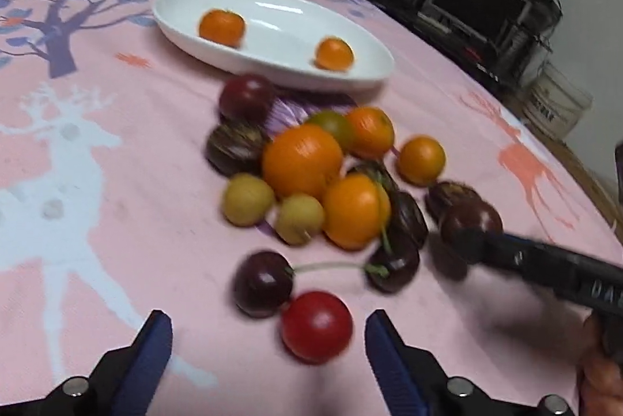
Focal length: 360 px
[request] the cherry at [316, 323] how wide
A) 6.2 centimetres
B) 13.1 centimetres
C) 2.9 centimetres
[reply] C
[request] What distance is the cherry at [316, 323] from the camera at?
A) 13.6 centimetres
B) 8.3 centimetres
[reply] A
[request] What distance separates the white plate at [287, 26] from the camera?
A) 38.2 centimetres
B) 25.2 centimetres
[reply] A
